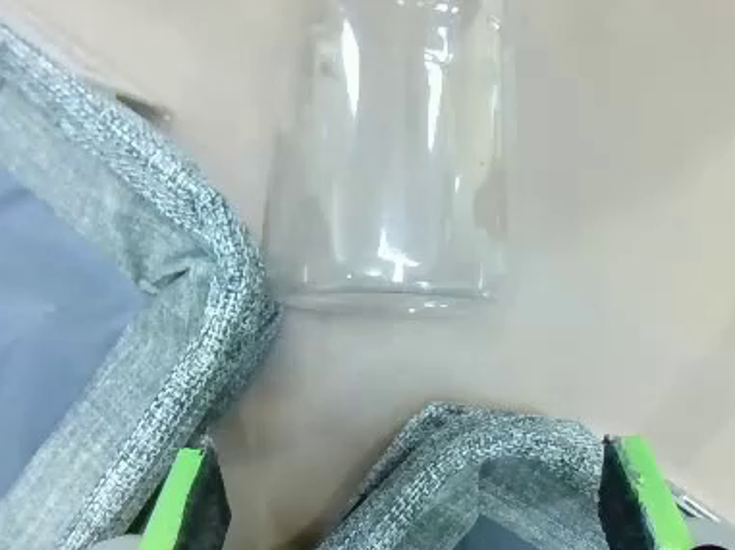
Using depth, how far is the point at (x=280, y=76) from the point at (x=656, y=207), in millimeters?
170 mm
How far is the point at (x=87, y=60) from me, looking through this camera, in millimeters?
266 mm
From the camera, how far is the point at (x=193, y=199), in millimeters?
169 mm
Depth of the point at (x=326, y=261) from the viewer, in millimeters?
266 mm
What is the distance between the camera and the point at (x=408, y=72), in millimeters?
280 mm
